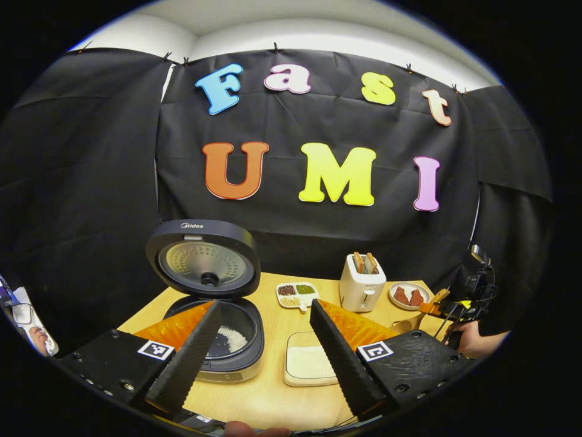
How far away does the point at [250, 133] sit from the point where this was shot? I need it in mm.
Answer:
I'd estimate 777 mm.
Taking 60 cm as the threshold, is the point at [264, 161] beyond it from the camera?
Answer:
Yes
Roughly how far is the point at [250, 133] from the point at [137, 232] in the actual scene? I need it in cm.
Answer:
roughly 76.5 cm
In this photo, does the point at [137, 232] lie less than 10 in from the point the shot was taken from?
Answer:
No
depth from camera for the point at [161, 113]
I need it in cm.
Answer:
It's about 70.2 cm away.
